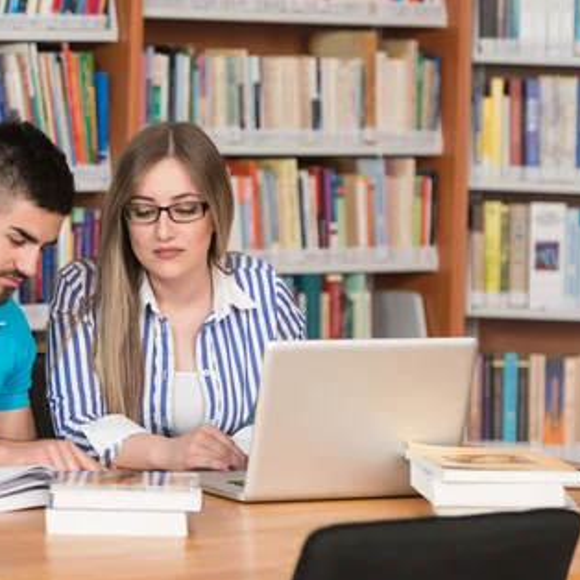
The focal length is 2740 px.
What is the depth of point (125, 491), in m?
3.492
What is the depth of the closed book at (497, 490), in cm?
377.3
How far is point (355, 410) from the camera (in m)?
3.873
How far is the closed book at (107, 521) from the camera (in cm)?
348.9
